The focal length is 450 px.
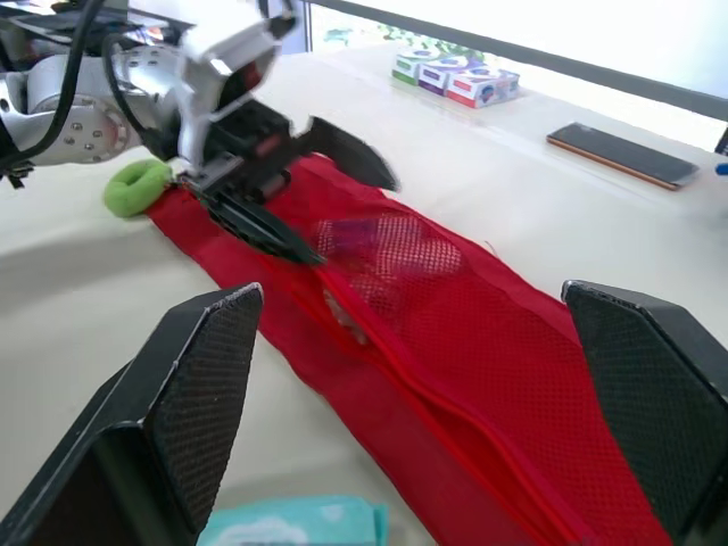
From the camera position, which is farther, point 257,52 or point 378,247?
point 378,247

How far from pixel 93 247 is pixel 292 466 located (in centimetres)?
26.8

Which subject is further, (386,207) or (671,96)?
(671,96)

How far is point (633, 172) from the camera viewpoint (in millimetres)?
487

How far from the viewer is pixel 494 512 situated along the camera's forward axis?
0.672 ft

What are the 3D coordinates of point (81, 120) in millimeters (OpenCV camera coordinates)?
(-188, -102, 287)

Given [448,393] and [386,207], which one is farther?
[386,207]

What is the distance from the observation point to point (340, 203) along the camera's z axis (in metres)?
0.392

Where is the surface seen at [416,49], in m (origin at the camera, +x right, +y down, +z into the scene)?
(0.080, -0.368, 0.721)

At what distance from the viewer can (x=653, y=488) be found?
71mm

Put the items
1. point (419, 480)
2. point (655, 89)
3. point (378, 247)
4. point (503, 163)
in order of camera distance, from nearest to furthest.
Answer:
point (419, 480) → point (378, 247) → point (503, 163) → point (655, 89)

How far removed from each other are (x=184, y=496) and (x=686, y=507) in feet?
0.240

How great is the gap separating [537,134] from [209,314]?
57.6cm

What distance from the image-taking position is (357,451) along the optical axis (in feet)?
0.774

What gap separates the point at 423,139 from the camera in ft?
1.780

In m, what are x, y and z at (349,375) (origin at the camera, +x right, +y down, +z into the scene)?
(-0.011, 0.061, 0.266)

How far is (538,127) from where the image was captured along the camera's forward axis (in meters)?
0.579

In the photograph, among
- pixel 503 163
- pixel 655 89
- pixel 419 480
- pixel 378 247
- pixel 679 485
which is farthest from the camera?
pixel 655 89

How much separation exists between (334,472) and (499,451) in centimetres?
8.4

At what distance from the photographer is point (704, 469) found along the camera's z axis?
0.060 m

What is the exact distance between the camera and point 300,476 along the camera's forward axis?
0.741 ft
